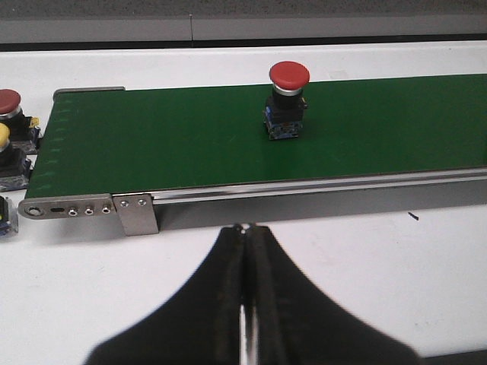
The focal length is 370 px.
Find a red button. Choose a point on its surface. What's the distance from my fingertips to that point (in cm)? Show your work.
Where the fingertips would meet: pixel (242, 273), depth ≈ 11.6 cm
Red button: pixel (288, 76), depth ≈ 35.4 cm
Forward = object depth - fingertip depth = 35.4 - 11.6 = 23.8 cm
Right of the fingertips ≈ 4.3 cm
Down from the fingertips ≈ -11.9 cm
Straight-line distance = √(forward² + right² + down²) = √(23.8² + 4.3² + (-11.9)²) = 27.0 cm
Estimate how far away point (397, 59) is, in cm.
63.6
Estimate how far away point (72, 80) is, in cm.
55.7
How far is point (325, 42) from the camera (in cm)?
65.8
